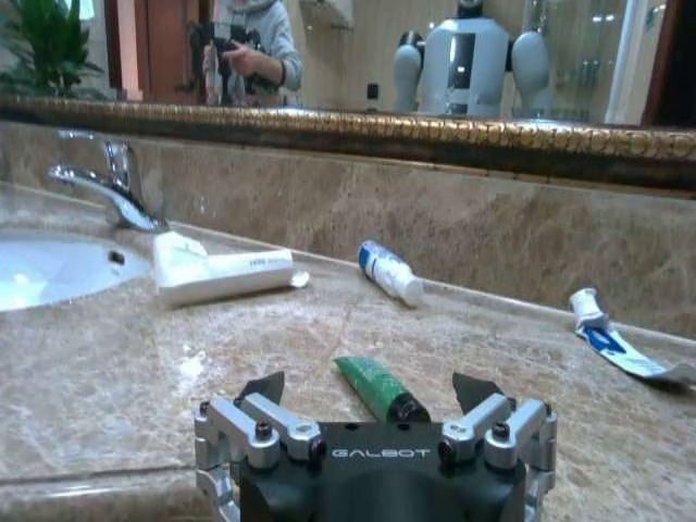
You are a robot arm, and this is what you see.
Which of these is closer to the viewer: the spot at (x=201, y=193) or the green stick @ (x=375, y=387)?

The green stick @ (x=375, y=387) is nearer.

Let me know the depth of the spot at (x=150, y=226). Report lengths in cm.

Maybe 65.3 centimetres.

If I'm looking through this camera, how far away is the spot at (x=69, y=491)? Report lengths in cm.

I'd say 18.5 centimetres.

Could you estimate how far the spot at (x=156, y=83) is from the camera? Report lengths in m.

The spot at (x=156, y=83) sits about 2.406 metres away.

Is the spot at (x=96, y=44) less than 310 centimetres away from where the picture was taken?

yep

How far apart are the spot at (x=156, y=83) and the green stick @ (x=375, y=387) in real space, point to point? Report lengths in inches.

108.0 inches or so.

